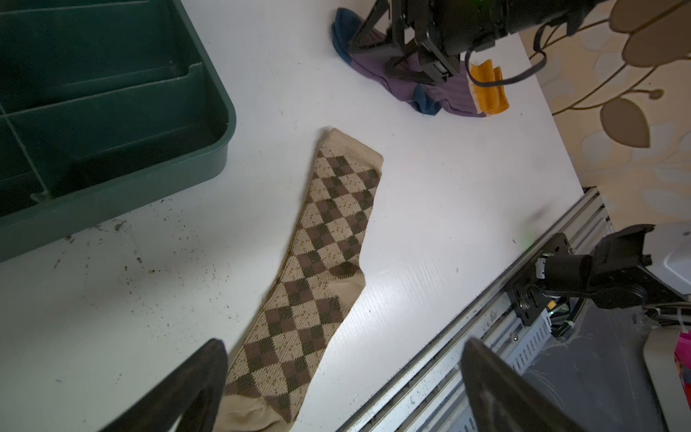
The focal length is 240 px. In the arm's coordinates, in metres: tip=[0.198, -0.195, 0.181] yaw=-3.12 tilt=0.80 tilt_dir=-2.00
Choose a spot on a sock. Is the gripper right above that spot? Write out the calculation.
Sock: at (320, 282)
Spot straight below the gripper: (275, 309)
Offset right in the picture ~ 0.045 m
Offset up in the picture ~ 0.023 m
Picture right, in the arm's axes = (cos(yaw), sin(yaw)) = (cos(-3.12), sin(-3.12)) = (-1.000, -0.022)
Picture up, in the arm's axes = (-sin(yaw), cos(yaw)) = (0.022, -1.000)
Move = offset right * picture right + offset up * picture up = 0.045 * (-1.000, -0.022) + 0.023 * (0.022, -1.000) = (-0.044, -0.024) m
Goal = tip + move = (0.198, -0.195) + (-0.044, -0.024) = (0.154, -0.219) m
Length of the move = sqrt((-0.044)**2 + (-0.024)**2) = 0.050 m
Lined up (within 0.02 m)? 0.050 >= 0.02, so no
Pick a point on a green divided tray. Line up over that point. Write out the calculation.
Green divided tray: at (118, 113)
Spot straight below the gripper: (275, 309)
Offset right in the picture ~ -0.129 m
Offset up in the picture ~ 0.141 m
Picture right, in the arm's axes = (cos(yaw), sin(yaw)) = (cos(-3.12), sin(-3.12)) = (-1.000, -0.022)
Picture up, in the arm's axes = (-sin(yaw), cos(yaw)) = (0.022, -1.000)
Move = offset right * picture right + offset up * picture up = -0.129 * (-1.000, -0.022) + 0.141 * (0.022, -1.000) = (0.132, -0.138) m
Goal = tip + move = (0.198, -0.195) + (0.132, -0.138) = (0.330, -0.333) m
Length of the move = sqrt(0.132**2 + (-0.138)**2) = 0.191 m
Lined up already (within 0.02 m)? 0.191 >= 0.02, so no
